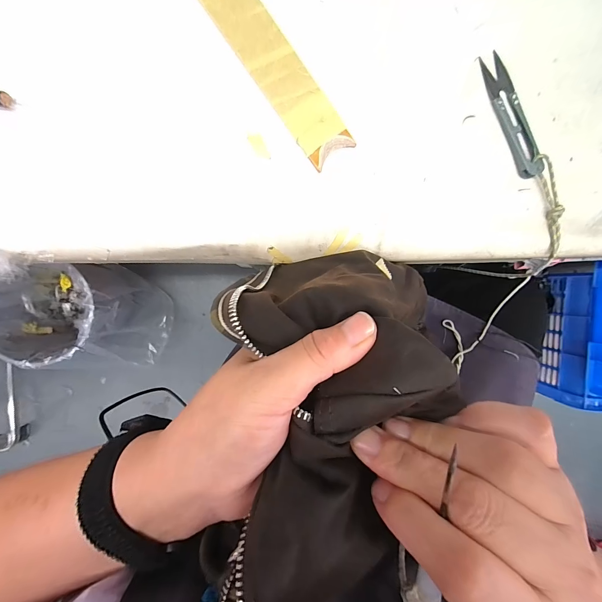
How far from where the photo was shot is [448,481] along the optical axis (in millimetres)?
109

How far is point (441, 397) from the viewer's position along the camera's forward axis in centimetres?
13.4

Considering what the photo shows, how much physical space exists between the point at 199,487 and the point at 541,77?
1.252 feet

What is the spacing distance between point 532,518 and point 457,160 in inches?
9.38

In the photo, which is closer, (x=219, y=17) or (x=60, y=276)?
(x=219, y=17)

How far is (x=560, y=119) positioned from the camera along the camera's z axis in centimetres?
24.9

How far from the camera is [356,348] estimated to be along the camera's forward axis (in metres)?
0.132

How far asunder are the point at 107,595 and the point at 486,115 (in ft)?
1.292

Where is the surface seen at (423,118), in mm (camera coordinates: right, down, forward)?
(99, -147, 235)

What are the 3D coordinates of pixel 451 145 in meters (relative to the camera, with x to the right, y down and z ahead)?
(0.123, -0.126, 0.237)

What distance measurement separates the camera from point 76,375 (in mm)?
1030

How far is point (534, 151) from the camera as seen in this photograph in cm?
24.0

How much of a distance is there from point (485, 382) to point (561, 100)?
1.011 ft

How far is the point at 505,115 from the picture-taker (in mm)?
238

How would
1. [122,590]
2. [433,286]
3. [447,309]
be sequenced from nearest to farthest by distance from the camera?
[122,590], [447,309], [433,286]

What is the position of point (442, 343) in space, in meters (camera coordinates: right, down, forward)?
(0.207, 0.062, 0.425)

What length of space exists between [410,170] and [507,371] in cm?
30.7

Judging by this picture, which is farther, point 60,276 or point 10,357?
point 60,276

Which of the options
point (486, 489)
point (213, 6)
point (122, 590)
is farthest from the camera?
point (213, 6)

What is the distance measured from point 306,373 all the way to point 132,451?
9.7 cm

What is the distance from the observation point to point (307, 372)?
126mm

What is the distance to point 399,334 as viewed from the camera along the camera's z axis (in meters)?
0.131

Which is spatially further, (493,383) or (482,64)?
(493,383)
